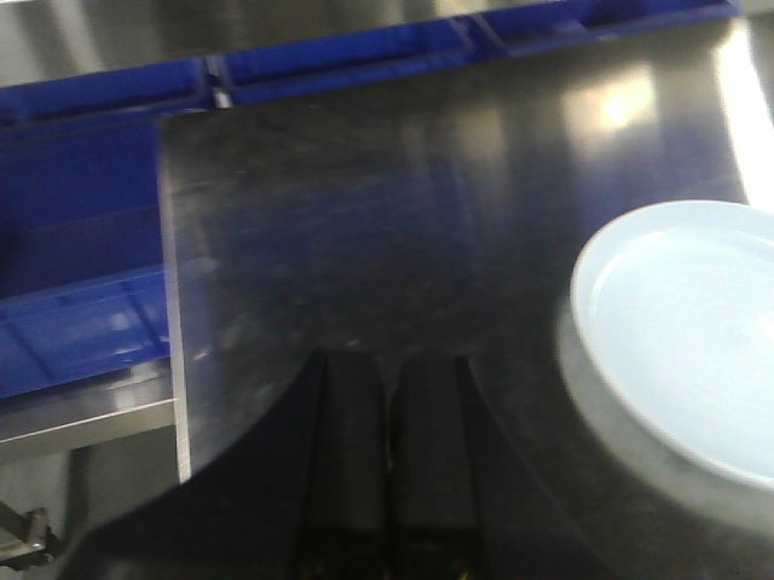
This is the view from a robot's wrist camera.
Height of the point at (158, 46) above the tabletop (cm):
7
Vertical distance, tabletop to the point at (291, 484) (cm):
20
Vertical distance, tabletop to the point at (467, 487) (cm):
19
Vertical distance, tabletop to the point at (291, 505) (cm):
20
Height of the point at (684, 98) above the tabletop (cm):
0
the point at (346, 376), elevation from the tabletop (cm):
18
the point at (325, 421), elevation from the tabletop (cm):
19
